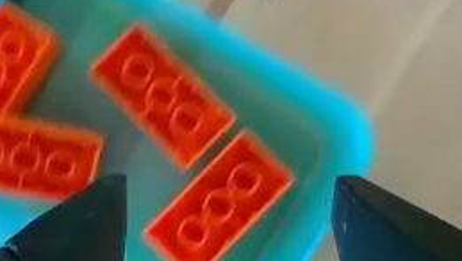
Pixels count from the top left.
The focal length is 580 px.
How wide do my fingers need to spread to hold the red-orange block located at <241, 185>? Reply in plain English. Approximately 1.3 inches.
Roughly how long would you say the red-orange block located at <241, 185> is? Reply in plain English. Estimated 2.5 inches.
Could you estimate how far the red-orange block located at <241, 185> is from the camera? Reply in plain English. The depth is 10.1 inches.
